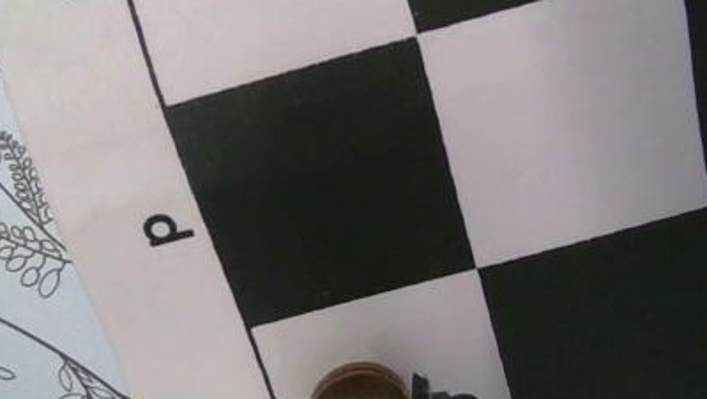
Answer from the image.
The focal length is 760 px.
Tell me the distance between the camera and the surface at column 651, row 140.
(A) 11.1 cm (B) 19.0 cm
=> (A) 11.1 cm
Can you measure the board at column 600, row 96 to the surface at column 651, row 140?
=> 1.1 cm
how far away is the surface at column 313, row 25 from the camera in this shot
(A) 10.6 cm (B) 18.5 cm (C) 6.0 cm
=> (A) 10.6 cm
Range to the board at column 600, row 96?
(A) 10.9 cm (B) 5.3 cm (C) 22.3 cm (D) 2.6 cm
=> (A) 10.9 cm
